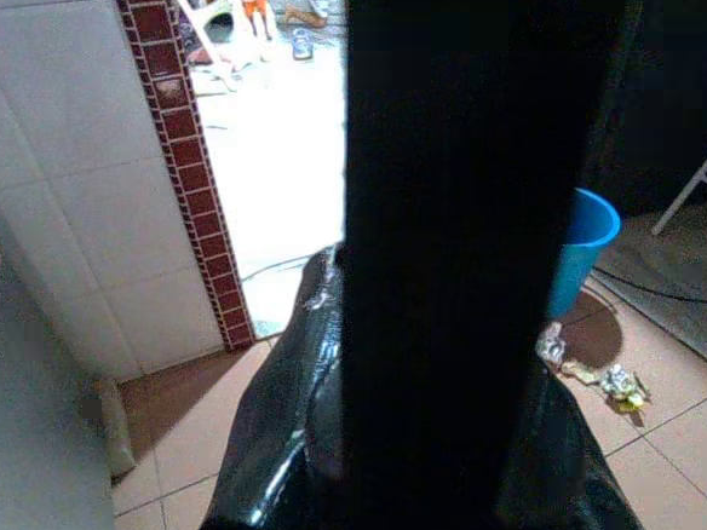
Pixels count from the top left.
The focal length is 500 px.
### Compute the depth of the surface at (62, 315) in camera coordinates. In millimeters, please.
934 millimeters.

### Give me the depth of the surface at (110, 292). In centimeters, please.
94.7 centimeters.

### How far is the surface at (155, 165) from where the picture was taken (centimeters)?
83.4 centimeters.

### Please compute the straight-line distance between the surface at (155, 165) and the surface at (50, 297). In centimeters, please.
32.2 centimeters.

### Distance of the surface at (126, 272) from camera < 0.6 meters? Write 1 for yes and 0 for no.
0

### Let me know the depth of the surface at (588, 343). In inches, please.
43.9 inches.

